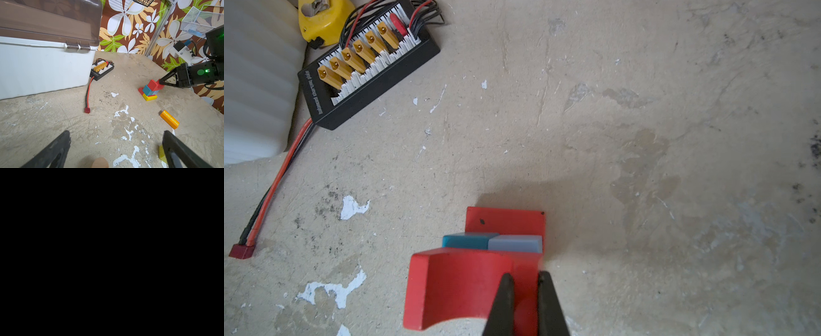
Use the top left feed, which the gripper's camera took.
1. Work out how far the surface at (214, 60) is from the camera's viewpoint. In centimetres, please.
Estimated at 23.0 centimetres.
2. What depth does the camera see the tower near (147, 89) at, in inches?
It's 13.9 inches away.
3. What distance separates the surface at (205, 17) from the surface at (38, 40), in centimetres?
It's about 82.0 centimetres.
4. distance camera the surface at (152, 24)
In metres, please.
It's roughly 0.703 metres from the lens.
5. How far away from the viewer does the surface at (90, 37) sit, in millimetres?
About 216 millimetres.
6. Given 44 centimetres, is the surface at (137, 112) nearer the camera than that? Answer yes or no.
yes
